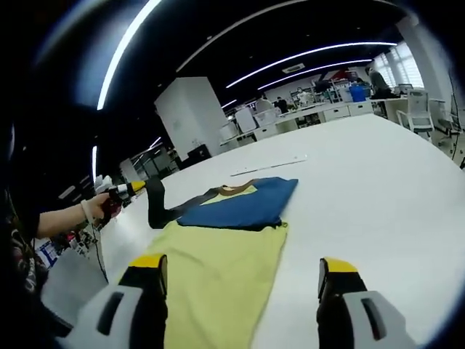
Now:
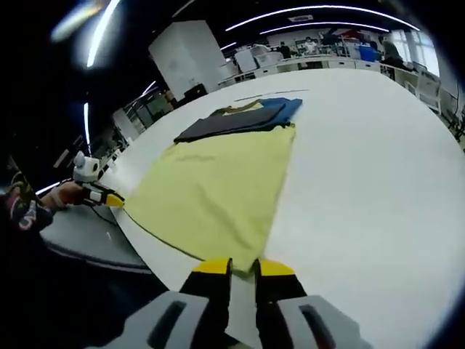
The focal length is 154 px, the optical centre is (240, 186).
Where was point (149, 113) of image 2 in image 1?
[155, 168]
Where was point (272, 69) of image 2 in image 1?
[271, 128]
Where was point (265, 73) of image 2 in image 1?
[264, 132]
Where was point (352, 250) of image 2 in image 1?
out of view
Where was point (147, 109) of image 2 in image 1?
[154, 164]
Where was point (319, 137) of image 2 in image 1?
[312, 242]
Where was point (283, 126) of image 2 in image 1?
[274, 227]
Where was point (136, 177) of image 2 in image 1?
[133, 253]
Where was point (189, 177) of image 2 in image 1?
[179, 278]
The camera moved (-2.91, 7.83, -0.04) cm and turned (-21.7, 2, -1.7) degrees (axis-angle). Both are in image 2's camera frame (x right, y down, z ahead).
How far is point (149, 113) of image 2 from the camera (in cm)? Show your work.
In image 1: (155, 168)
Lens distortion: too large to triangulate
Estimated depth ≈ 468.0 cm
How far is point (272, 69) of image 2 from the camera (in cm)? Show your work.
In image 1: (271, 128)
Lens distortion: too large to triangulate
Estimated depth ≈ 173.8 cm
